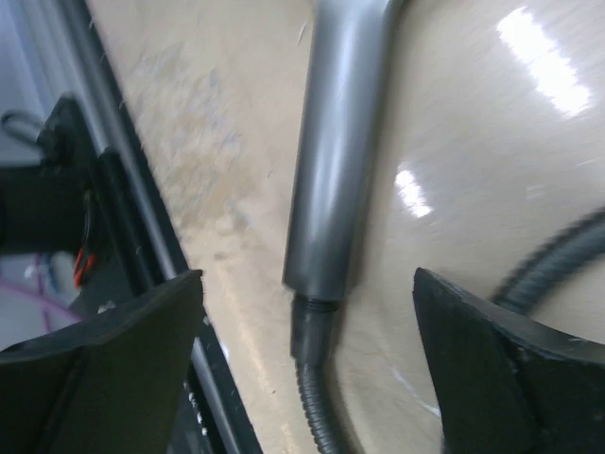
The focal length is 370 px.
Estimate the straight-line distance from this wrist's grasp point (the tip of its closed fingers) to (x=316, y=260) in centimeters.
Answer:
1.1

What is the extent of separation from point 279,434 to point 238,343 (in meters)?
0.06

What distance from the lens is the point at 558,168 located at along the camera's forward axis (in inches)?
4.96

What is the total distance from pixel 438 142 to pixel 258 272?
115mm

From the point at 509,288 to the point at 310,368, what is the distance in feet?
0.30

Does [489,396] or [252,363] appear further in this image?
[252,363]

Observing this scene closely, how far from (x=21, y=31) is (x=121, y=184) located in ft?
0.76

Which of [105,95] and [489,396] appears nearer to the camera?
[489,396]

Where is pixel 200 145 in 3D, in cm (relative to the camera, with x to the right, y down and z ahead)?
(-6.8, -5.4, 23.0)

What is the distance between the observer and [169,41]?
0.794 ft

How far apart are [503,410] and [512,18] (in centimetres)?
12.9

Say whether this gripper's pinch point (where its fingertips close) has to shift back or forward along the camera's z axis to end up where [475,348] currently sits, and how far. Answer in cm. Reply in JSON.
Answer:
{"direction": "back", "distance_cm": 5.6}

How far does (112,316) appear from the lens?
0.10 meters

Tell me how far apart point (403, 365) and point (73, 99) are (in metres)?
0.33

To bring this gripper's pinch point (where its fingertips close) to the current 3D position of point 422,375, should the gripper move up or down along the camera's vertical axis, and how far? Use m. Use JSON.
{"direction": "down", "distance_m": 0.043}

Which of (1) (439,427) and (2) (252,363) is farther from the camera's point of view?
(2) (252,363)

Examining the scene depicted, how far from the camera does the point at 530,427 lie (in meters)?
0.07

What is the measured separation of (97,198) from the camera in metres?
0.28

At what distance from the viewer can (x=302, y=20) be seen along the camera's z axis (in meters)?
0.18

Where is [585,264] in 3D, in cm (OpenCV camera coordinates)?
(8.7, 1.0, 11.5)

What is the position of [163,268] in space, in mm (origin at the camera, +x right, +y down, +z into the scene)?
(-107, 26, 270)

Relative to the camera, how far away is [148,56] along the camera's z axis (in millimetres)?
256

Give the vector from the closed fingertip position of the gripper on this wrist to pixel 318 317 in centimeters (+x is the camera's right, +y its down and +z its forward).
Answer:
(0.5, 1.9, 1.5)

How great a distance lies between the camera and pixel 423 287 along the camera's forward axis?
0.442 feet

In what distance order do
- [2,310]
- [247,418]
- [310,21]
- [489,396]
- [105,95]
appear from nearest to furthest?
[489,396] → [310,21] → [247,418] → [105,95] → [2,310]

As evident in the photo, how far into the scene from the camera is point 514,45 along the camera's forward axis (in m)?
0.13

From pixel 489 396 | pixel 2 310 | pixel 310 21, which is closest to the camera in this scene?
pixel 489 396
